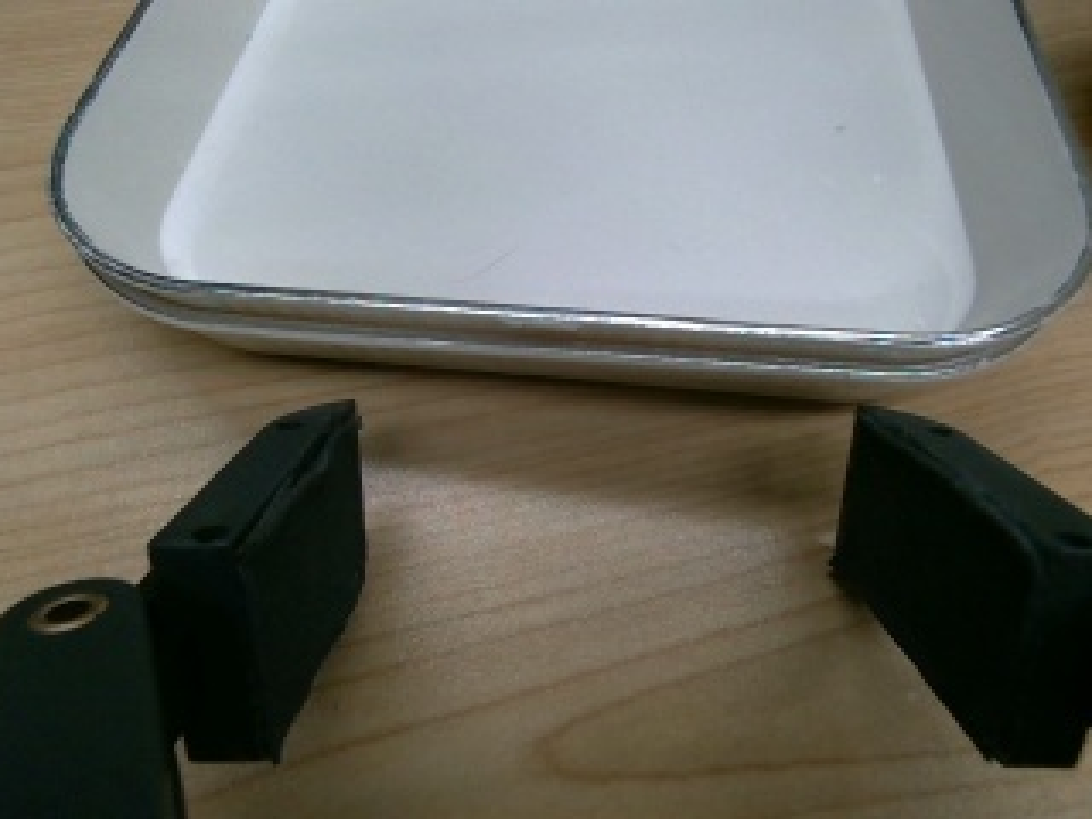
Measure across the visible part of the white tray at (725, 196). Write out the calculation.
Actual span: about 14.7 cm
Edge pixels: (56, 199), (1090, 199)
Span in pixels = 1090 - 56 = 1034 px
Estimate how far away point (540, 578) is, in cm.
10.4
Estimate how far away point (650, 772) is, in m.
0.092
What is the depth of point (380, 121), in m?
0.141
